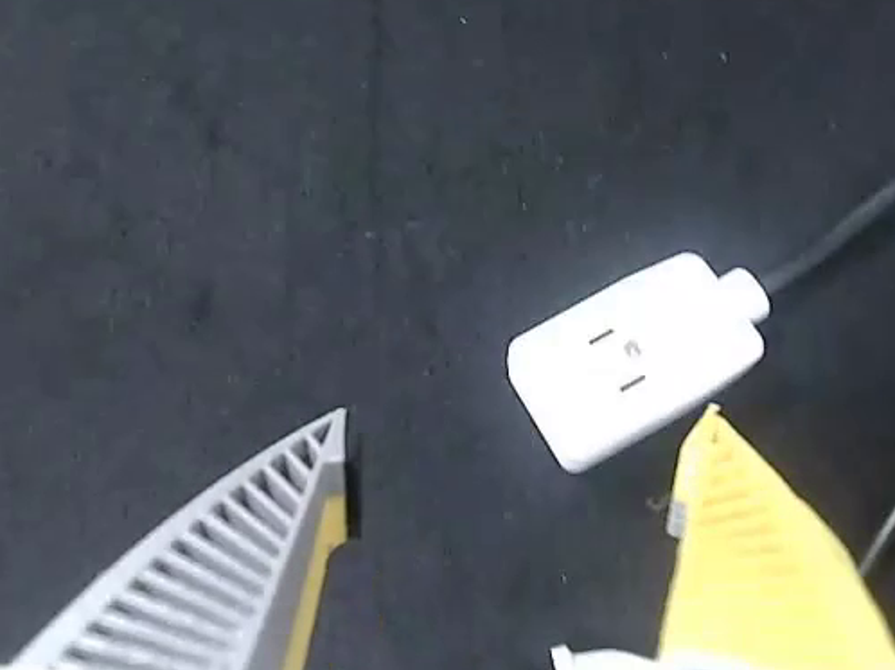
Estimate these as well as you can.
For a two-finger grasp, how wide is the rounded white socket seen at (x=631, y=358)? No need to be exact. about 3 centimeters
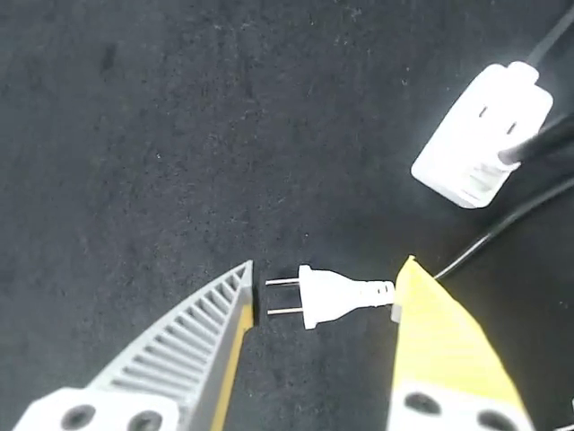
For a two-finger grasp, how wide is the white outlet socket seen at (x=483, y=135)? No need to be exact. about 3 centimeters
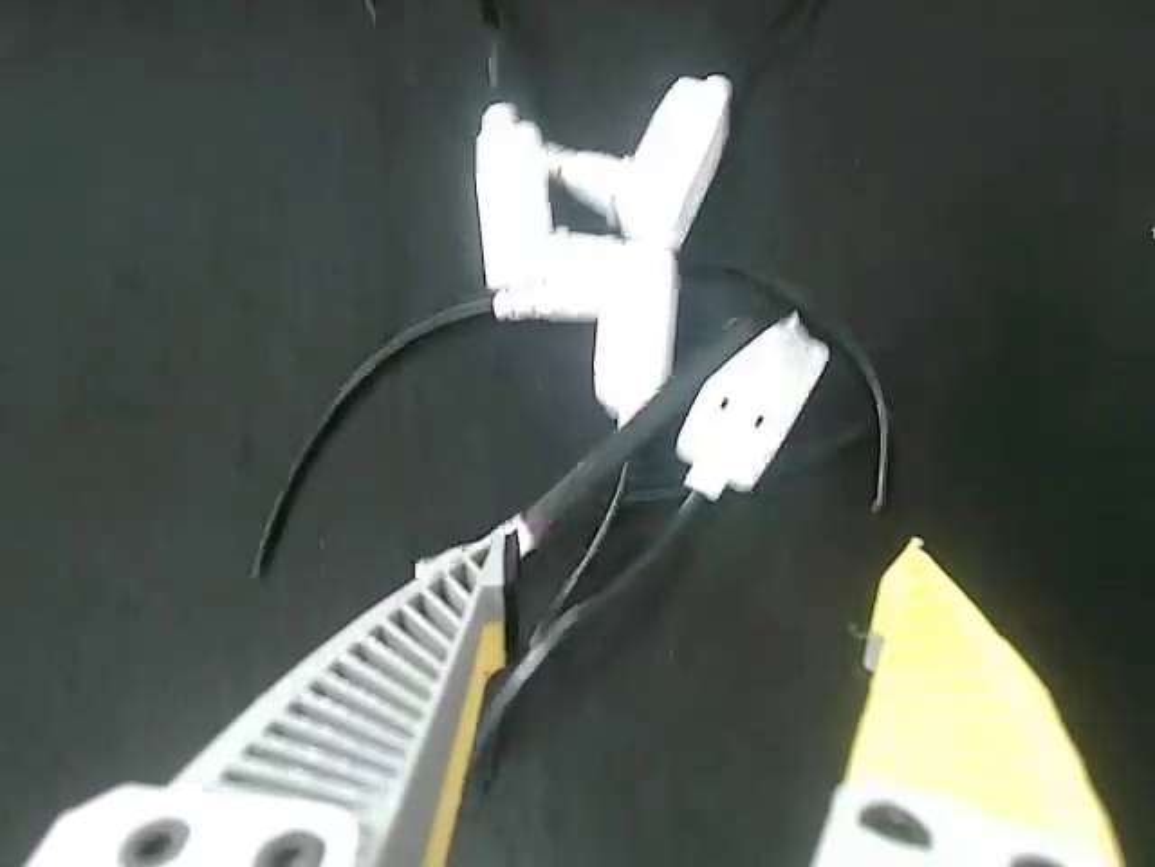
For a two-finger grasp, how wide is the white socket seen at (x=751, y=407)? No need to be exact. about 3 centimeters
